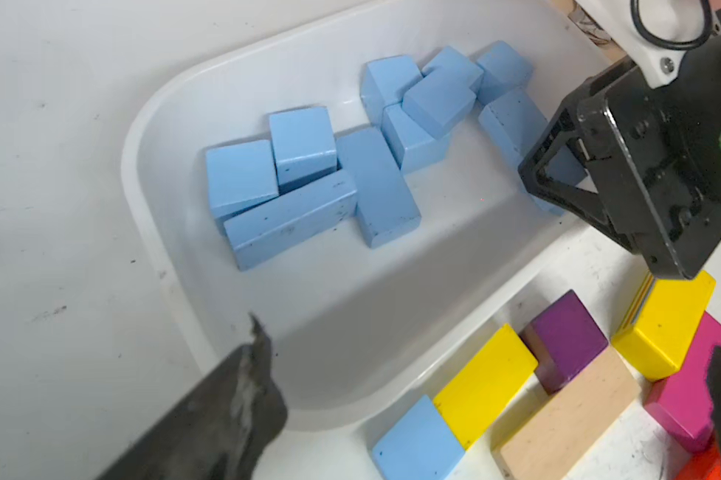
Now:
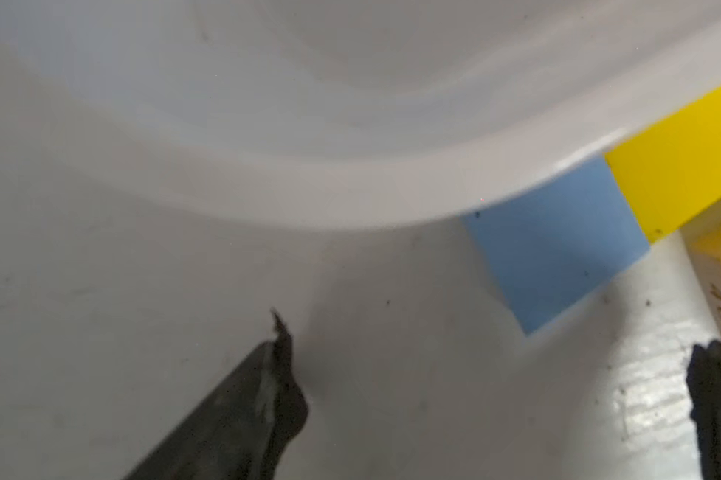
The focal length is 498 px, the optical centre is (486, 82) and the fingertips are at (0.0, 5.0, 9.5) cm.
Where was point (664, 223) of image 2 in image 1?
[470, 435]
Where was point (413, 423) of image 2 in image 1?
out of view
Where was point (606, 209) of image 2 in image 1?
[439, 432]
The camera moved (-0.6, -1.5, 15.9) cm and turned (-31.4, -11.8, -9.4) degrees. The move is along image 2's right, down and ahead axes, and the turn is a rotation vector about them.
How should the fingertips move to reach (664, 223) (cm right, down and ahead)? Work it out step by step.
Match in image 1: (470, 435)
Lens distortion: small
With the camera's turn undone = (470, 435) rotated by (31.4, 11.8, 9.4) degrees = (542, 119)
Disparity in x = 542 - 664 = -122 px
Pixels from centre = 542 - 486 = 56 px
Depth = (focal length * move right - pixels from centre * move ahead) / disparity = (498 * (-0.6) - 56 * 15.9) / (-122) = (-298.8 - 890.4) / (-122) = -1189.2 / (-122) = 9.7 cm
Right of the camera ~ 3.5 cm
Down from the camera ~ 2.6 cm
From the fingertips = (right, down, depth) - fingertips = (3.5, 2.6, 9.7) - (0.0, 5.0, 9.5) = (3.5, -2.4, 0.2) cm
Between the fingers? no
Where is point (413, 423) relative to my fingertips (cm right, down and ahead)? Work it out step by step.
Match in image 1: out of view, so can't triangulate
Estimated depth ~ 10.5 cm
Right of the camera ~ -1.5 cm
Down from the camera ~ 6.7 cm
From the fingertips = (right, down, depth) - fingertips = (-1.5, 6.7, 10.5) - (0.0, 5.0, 9.5) = (-1.5, 1.7, 1.0) cm
Between the fingers? no
